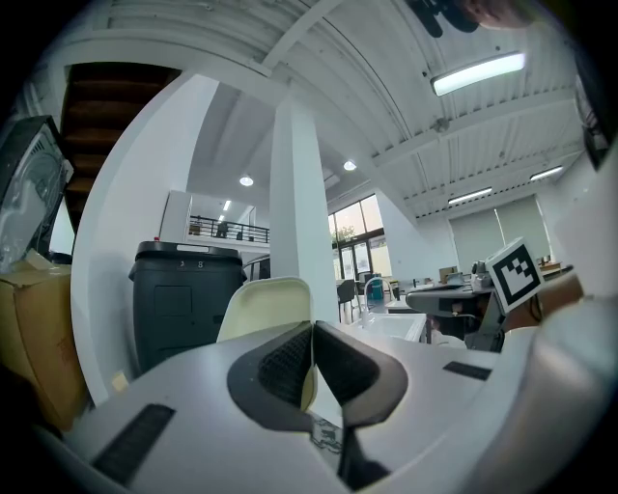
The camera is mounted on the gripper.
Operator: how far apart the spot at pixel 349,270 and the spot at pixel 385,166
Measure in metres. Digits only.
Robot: 4.41
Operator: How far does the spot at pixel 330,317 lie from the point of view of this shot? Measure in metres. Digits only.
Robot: 0.58
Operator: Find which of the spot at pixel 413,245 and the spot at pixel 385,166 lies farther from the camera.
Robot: spot at pixel 413,245
